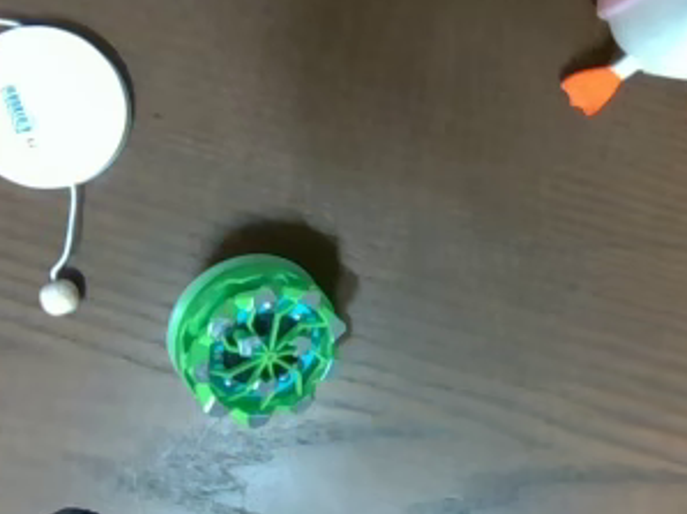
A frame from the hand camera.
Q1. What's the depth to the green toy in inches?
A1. 9.0

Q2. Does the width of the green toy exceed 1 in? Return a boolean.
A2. true

